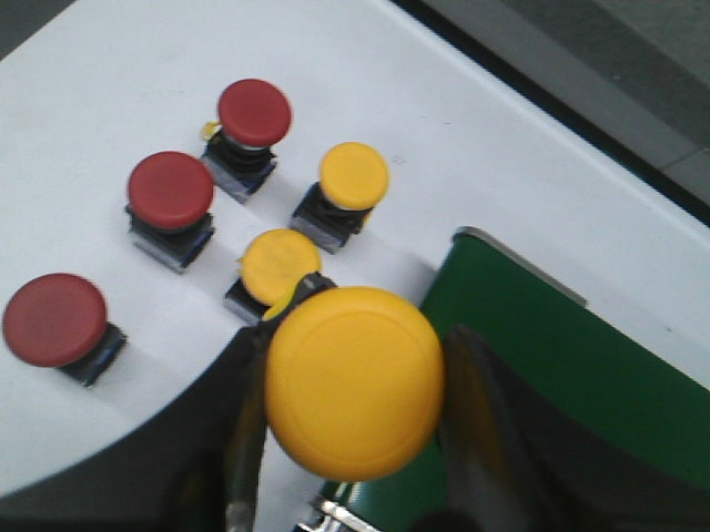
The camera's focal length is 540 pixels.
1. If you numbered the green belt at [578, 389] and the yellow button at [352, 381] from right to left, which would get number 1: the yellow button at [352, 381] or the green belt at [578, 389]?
the green belt
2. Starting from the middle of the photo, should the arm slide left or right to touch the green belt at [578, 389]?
right
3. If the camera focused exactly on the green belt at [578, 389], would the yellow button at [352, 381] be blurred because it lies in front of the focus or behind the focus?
in front of the focus
